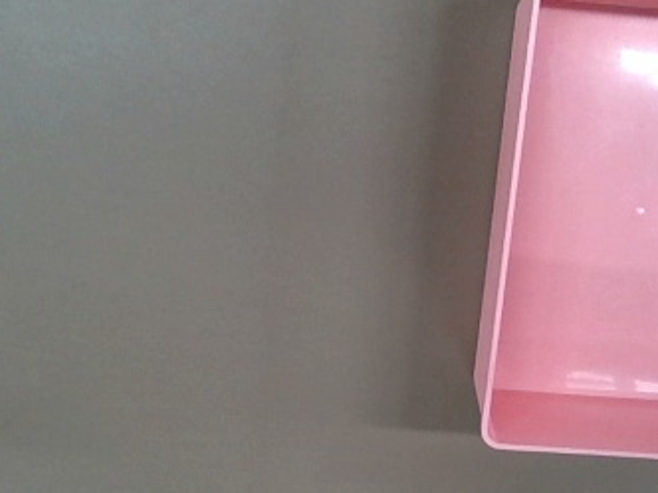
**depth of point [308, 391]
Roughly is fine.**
Its depth is about 62 cm.

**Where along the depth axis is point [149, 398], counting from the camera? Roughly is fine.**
62 cm.

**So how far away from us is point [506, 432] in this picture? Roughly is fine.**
53 cm from the camera.

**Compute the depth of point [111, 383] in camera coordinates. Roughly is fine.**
Its depth is about 62 cm.

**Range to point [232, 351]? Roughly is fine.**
Depth: 61 cm.

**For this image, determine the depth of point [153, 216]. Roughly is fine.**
That's 60 cm.

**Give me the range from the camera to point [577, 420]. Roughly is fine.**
Roughly 56 cm from the viewpoint.

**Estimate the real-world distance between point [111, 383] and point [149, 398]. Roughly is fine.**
About 3 cm.

